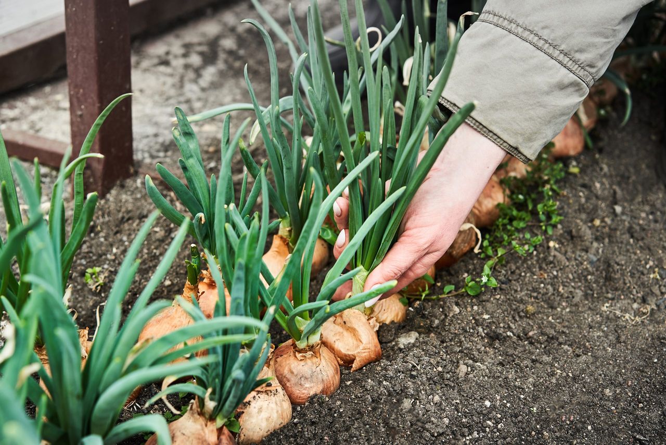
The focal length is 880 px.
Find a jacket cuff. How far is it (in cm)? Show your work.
Pixel: (514, 85)
Edge pixels: (461, 39), (563, 126)
Size in the image = sqrt((563 - 461)**2 + (126 - 39)**2) = 134 px
Actual size ~ 12.8 cm
Distance from the camera = focal length * actual size / size in the image = 880 * 12.8 / 134 = 84.1 cm
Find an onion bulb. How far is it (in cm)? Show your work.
Pixel: (170, 319)
Edge pixels: (140, 343), (197, 286)
Size in the image = sqrt((197 - 140)**2 + (343 - 286)**2) = 81 px
Actual size ~ 7.4 cm
Distance from the camera = focal length * actual size / size in the image = 880 * 7.4 / 81 = 80.4 cm
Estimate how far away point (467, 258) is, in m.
0.983
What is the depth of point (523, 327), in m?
0.917
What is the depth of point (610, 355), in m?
0.896
